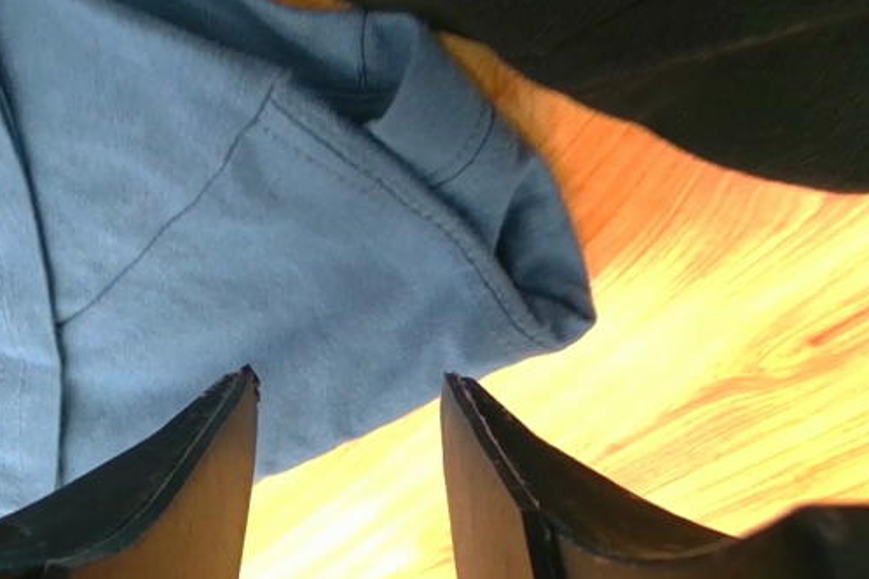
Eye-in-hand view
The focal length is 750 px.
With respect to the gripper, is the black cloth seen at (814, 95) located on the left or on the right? right
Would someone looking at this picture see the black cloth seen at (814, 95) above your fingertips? yes
